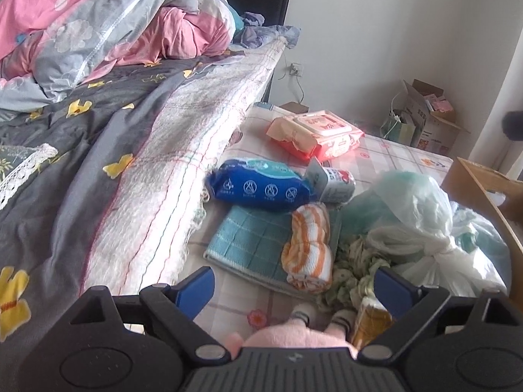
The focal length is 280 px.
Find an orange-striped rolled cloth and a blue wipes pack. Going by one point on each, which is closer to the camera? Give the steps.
Orange-striped rolled cloth: pixel (310, 249), depth: about 28.3 cm
Blue wipes pack: pixel (257, 188), depth: about 34.3 cm
Comparison: 28.3 < 34.3
Closer to the camera: orange-striped rolled cloth
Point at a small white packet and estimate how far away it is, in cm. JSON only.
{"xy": [335, 181], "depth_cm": 39.7}
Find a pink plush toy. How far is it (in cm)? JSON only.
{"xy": [291, 337], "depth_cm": 18.5}
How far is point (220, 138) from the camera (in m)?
0.398
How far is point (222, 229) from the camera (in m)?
0.322
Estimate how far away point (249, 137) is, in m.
0.530
